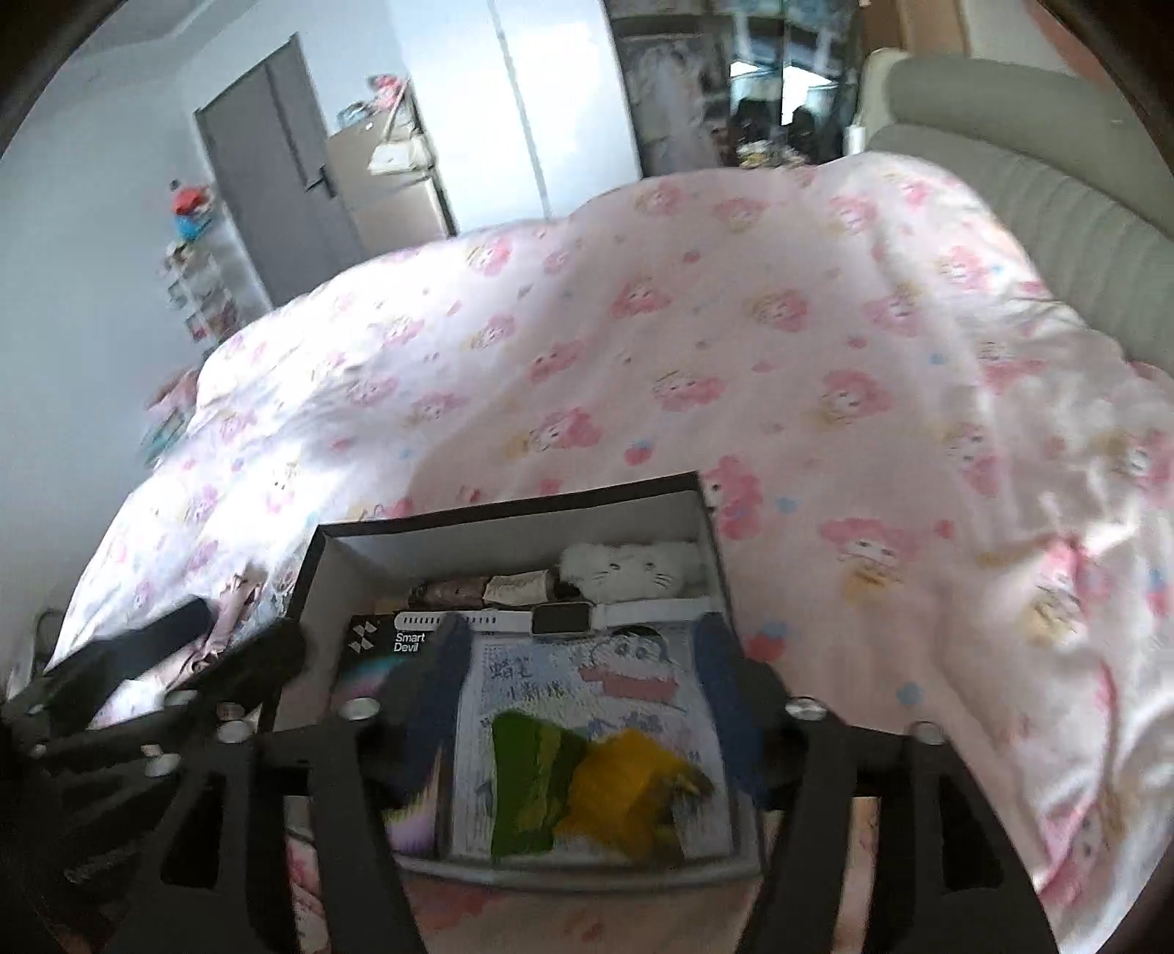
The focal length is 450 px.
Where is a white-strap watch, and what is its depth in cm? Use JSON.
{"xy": [562, 618], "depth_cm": 30.3}
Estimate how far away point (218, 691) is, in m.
0.08
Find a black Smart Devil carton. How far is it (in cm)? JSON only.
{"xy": [382, 646], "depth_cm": 31.3}
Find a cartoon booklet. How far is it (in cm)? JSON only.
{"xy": [529, 683], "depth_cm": 28.5}
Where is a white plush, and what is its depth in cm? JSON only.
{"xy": [632, 569], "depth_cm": 29.8}
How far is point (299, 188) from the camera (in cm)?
171.7
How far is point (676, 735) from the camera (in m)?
0.24
